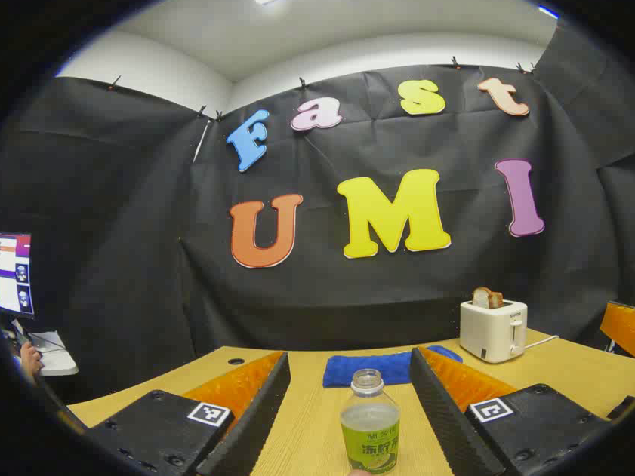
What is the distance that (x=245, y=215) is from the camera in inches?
34.91

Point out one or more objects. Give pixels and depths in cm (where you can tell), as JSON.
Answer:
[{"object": "black cloth wall", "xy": [354, 294], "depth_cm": 70.8}, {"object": "white toaster", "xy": [493, 329], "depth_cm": 39.6}, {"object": "white wall", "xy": [150, 68]}, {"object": "monitor", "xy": [12, 273]}, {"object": "wooden table", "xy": [573, 373]}]

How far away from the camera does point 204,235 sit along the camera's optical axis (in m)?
0.918

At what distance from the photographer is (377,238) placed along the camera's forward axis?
28.49 inches

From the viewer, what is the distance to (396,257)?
696mm

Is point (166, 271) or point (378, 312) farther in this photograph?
point (166, 271)

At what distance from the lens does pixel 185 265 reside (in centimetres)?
89.2

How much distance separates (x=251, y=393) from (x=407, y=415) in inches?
13.41

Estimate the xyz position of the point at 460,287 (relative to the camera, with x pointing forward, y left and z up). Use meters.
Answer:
(0.622, -0.429, -0.164)

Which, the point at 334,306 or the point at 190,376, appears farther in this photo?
the point at 334,306

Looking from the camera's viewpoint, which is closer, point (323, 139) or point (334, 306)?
point (334, 306)

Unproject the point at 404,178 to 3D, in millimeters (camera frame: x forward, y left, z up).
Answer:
(728, -277, 225)

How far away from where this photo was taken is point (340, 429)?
0.256 m

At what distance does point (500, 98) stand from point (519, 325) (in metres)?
0.992

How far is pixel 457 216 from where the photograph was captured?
0.657 m

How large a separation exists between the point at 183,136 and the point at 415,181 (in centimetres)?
112.4

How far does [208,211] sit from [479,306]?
1.038m

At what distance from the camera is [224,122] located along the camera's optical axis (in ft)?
3.578
